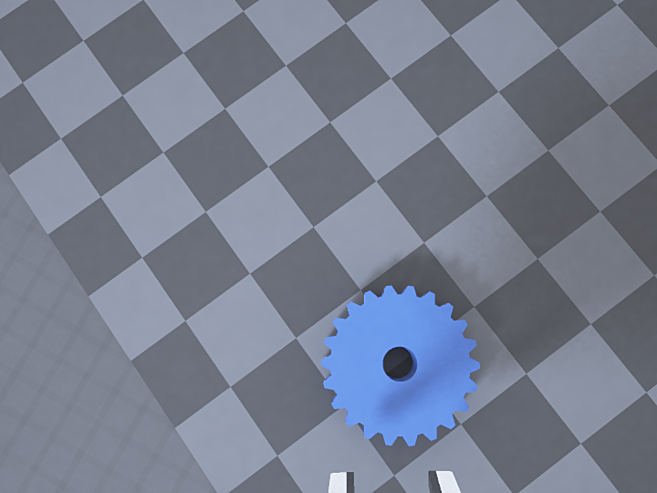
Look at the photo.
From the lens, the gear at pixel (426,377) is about 0.174 metres away.
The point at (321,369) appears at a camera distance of 0.189 metres.
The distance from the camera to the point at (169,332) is 0.194 metres.
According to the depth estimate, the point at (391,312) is 0.178 metres from the camera.
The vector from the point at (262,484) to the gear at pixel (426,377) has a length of 0.065 metres.
